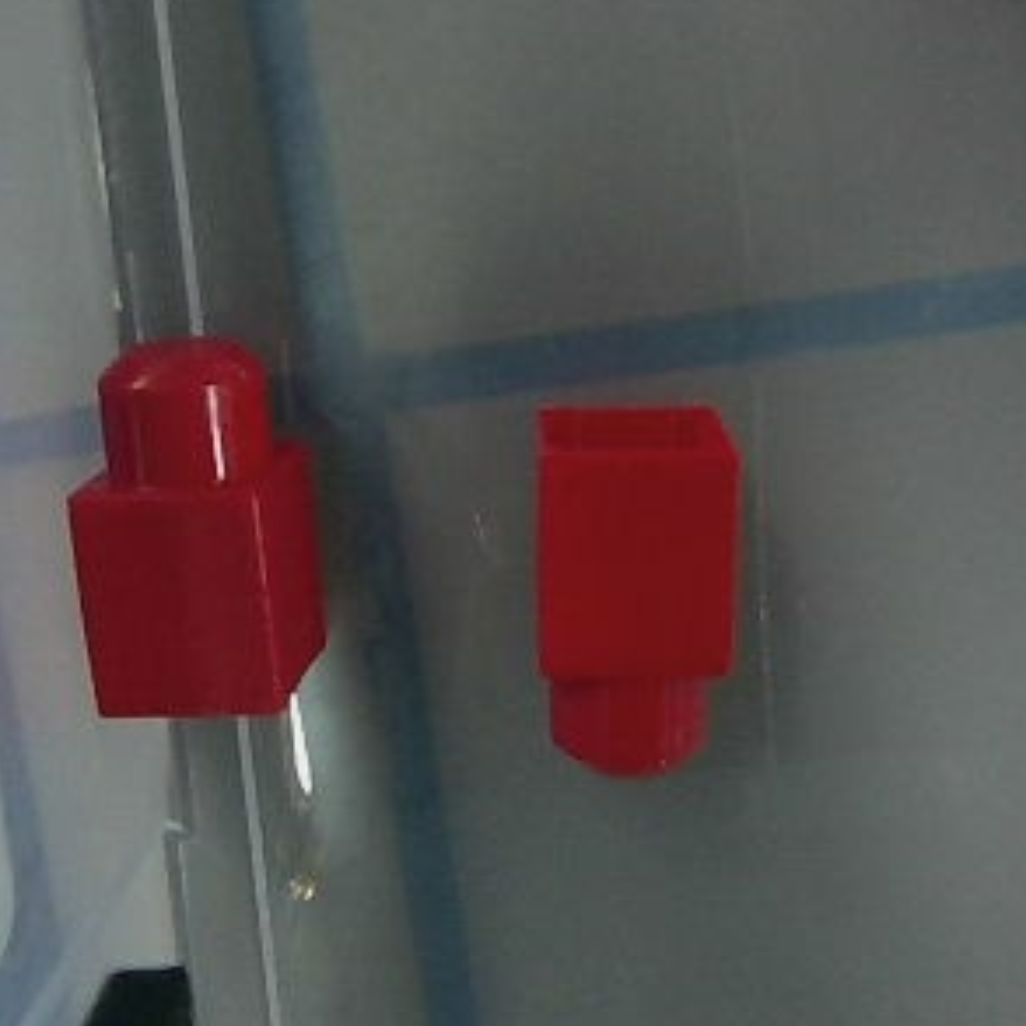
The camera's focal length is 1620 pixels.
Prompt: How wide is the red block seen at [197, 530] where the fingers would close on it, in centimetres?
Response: 4.0cm.

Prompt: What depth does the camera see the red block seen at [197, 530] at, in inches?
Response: 9.8in.

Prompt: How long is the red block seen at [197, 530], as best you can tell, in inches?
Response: 2.3in.

